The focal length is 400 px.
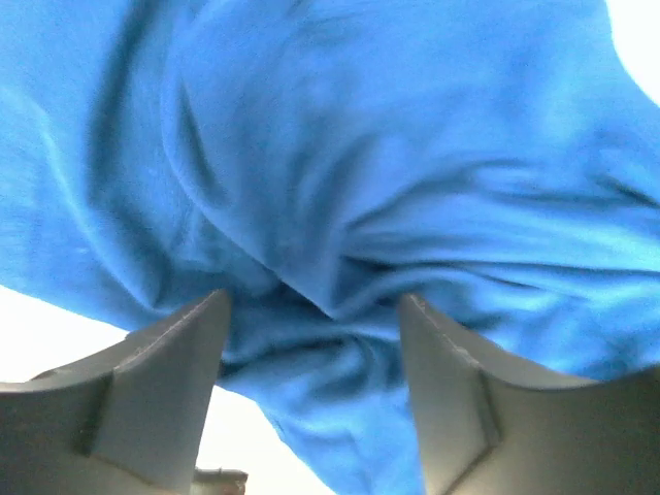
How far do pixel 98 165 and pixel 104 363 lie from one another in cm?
10.4

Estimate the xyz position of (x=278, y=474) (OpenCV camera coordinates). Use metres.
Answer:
(-0.032, 0.150, 0.271)

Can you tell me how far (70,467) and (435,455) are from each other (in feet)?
0.260

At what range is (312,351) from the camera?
0.208 m

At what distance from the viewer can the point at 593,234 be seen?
193 millimetres

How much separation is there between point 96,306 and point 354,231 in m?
0.125

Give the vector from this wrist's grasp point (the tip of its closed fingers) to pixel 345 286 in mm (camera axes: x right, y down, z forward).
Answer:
(15, -1, 46)

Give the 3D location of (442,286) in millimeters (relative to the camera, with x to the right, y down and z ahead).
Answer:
(59, 16, 205)

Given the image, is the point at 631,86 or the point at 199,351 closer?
the point at 199,351

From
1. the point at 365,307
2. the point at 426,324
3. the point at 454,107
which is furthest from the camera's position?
the point at 365,307

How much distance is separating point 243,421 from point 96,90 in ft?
0.621

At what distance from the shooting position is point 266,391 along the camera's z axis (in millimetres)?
204

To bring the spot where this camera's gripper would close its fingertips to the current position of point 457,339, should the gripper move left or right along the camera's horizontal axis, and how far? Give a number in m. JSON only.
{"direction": "right", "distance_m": 0.037}

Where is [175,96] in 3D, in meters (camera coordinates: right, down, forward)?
(-0.056, -0.059, 0.149)

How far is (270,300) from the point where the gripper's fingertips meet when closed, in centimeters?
5.7

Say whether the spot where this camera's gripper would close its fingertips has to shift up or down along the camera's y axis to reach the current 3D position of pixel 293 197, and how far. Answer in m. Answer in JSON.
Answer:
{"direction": "up", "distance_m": 0.042}

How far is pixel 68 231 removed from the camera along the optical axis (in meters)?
0.166

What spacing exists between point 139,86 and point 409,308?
0.408ft

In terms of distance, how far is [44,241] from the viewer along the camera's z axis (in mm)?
166

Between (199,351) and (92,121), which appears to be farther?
(92,121)

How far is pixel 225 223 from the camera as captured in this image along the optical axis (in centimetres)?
17.6

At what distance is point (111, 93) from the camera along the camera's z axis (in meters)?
0.145

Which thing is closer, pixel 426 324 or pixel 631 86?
pixel 426 324

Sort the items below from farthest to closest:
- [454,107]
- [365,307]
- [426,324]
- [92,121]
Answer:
1. [365,307]
2. [454,107]
3. [92,121]
4. [426,324]

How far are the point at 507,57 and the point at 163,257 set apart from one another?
17.0 centimetres

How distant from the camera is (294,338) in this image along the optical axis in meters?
0.202

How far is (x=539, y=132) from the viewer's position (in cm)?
18.1
